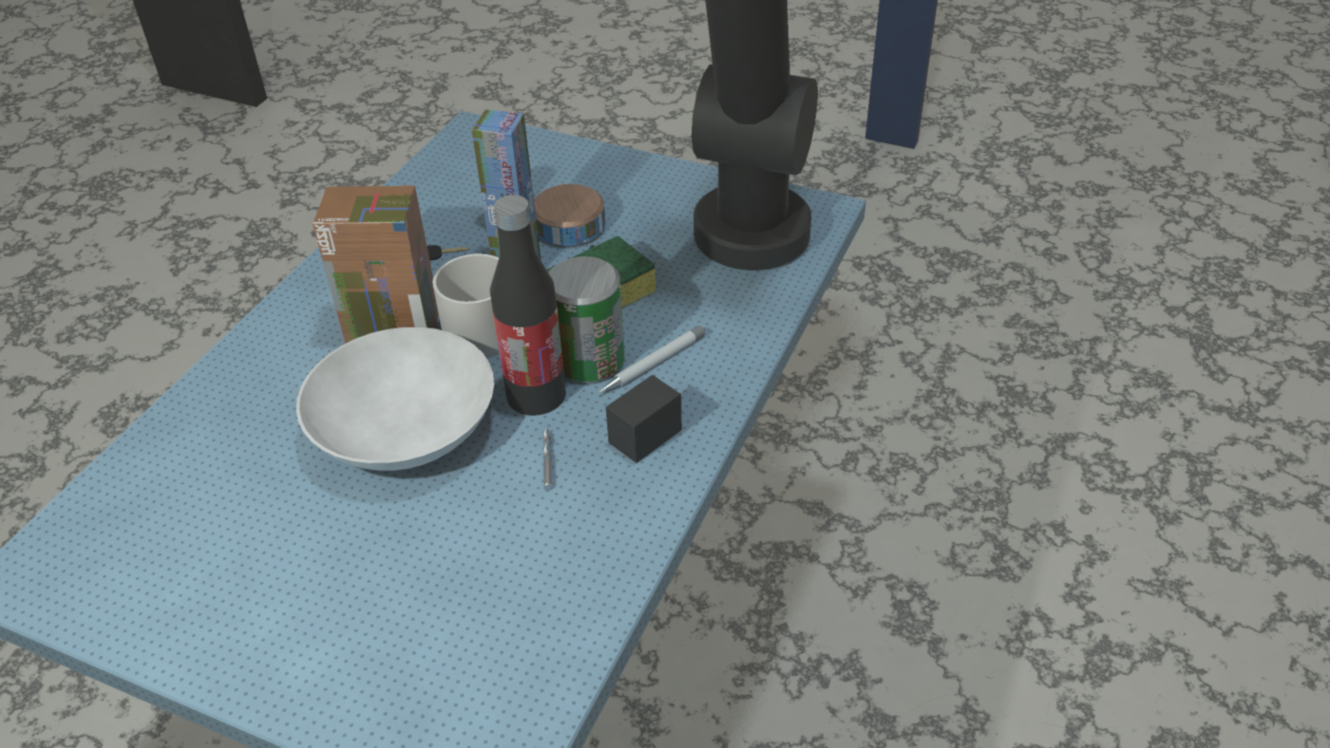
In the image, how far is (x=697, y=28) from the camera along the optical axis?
10.235 ft

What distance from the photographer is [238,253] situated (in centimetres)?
246.0

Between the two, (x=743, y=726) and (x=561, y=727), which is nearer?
(x=561, y=727)

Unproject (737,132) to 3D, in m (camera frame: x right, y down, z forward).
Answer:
(0.075, -0.251, 1.252)

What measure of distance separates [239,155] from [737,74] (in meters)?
1.869

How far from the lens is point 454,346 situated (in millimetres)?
1207

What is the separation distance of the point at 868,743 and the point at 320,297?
36.39 inches

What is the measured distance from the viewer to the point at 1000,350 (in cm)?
219.3

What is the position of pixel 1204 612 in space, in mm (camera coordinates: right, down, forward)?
(789, 350, 1768)

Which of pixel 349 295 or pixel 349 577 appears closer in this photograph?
pixel 349 577

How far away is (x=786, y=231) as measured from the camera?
4.416 feet

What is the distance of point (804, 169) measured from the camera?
2636 millimetres

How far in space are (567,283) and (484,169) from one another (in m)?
0.174

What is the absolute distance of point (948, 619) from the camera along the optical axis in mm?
1770

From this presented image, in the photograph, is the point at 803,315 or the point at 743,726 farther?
the point at 743,726

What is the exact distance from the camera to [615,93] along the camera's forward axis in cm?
289.1

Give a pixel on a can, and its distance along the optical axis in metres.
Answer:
[569,215], 1.378 metres

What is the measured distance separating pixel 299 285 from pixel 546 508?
449 mm
